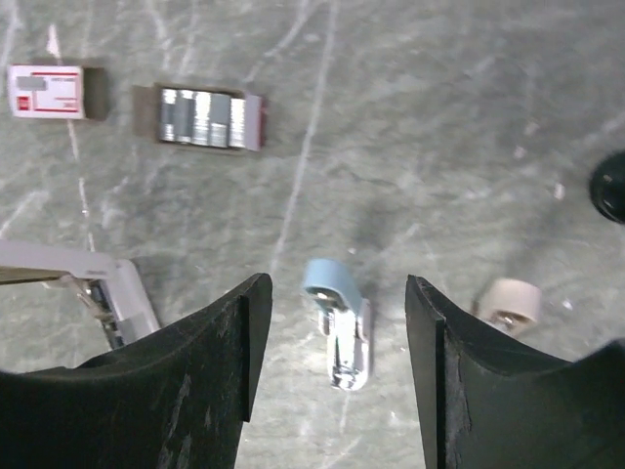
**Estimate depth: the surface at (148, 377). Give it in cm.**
Close to 6.8 cm.

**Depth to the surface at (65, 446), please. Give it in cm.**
5.3 cm.

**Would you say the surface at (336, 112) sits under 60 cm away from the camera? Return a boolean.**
True

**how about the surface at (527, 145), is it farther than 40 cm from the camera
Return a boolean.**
False

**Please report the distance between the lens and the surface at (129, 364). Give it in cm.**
Estimated at 8.0 cm.

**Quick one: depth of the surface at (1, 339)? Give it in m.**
It's roughly 0.401 m from the lens.

